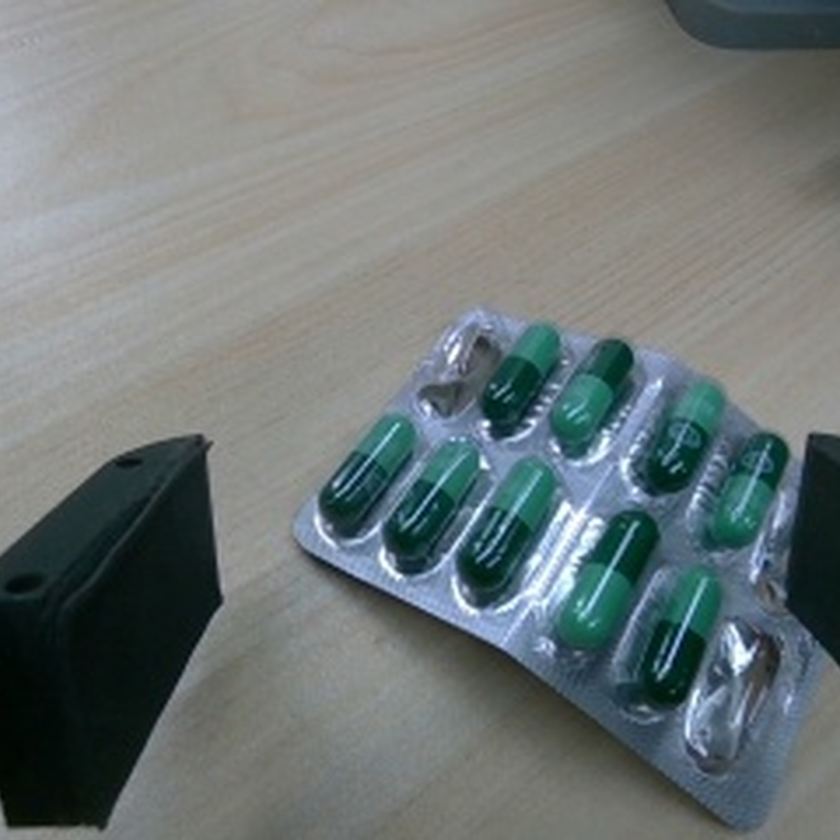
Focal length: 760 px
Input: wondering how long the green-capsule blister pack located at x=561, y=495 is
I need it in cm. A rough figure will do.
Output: That's around 8 centimetres.
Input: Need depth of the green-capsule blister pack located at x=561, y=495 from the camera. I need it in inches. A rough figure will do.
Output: 4 inches or so.
